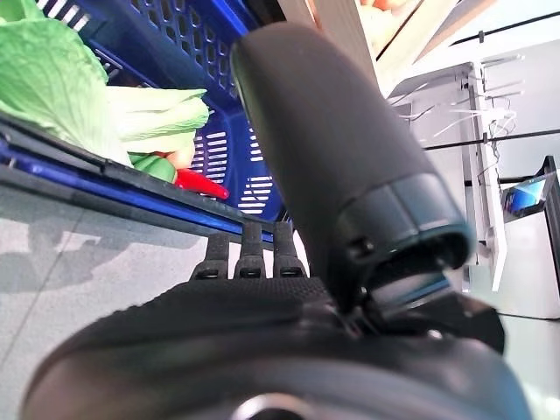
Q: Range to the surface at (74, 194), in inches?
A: The camera is 8.2in from the surface at (74, 194).
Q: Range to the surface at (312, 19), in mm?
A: Approximately 361mm.
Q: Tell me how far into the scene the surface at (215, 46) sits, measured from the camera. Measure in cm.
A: It's 40.6cm away.
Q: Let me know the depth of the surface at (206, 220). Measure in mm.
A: Roughly 311mm.
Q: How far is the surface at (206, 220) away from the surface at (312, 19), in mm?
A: Around 303mm.
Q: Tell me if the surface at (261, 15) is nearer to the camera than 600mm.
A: Yep.
